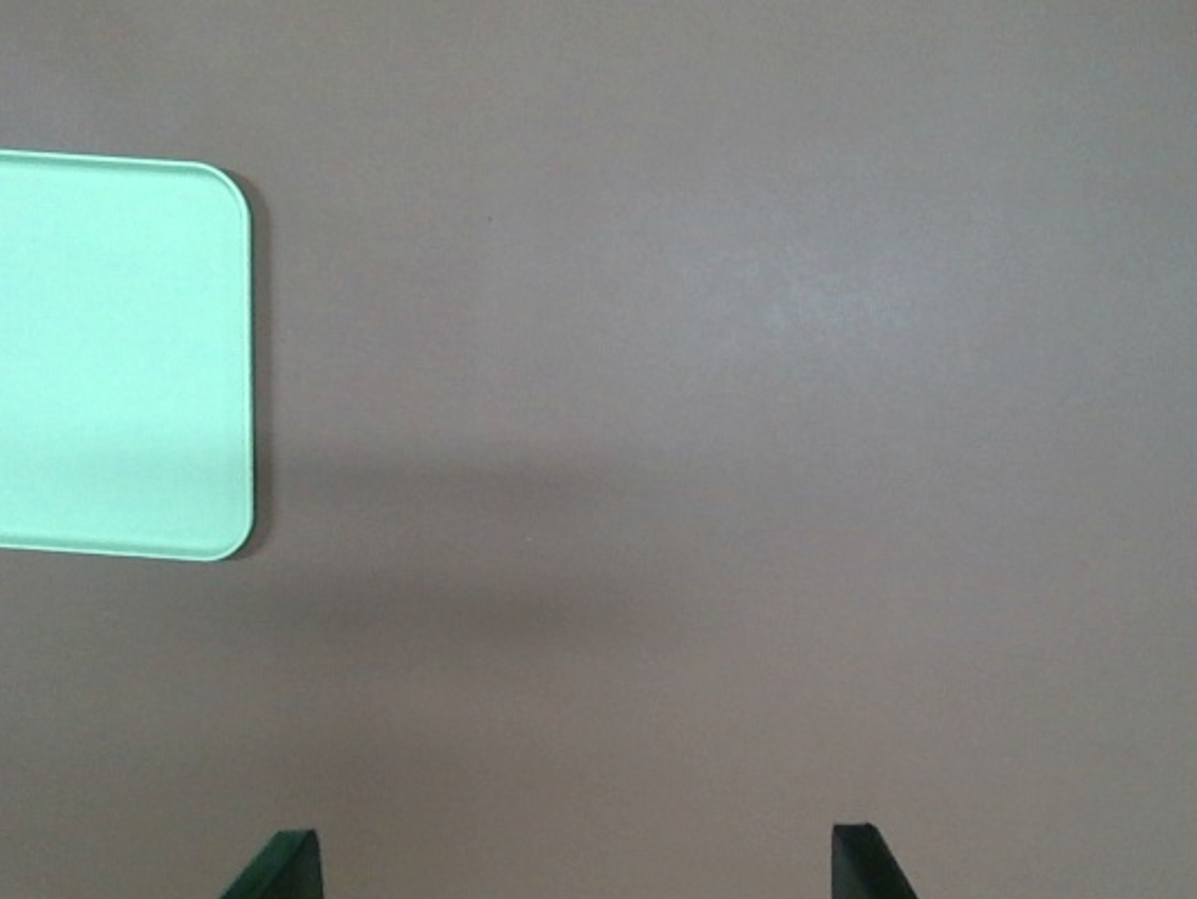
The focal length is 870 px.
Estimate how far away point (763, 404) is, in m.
0.584
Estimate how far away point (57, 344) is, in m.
0.585
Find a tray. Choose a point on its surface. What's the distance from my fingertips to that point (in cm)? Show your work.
Where the fingertips would meet: pixel (578, 839), depth ≈ 16.4 cm
Tray: pixel (79, 283), depth ≈ 57.7 cm
Forward = object depth - fingertip depth = 57.7 - 16.4 = 41.3 cm
Right of the fingertips ≈ -36.2 cm
Down from the fingertips ≈ -22.1 cm
Straight-line distance = sqrt(forward^2 + right^2 + down^2) = sqrt(41.3^2 + (-36.2)^2 + (-22.1)^2) = 59.2 cm
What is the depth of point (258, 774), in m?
0.645
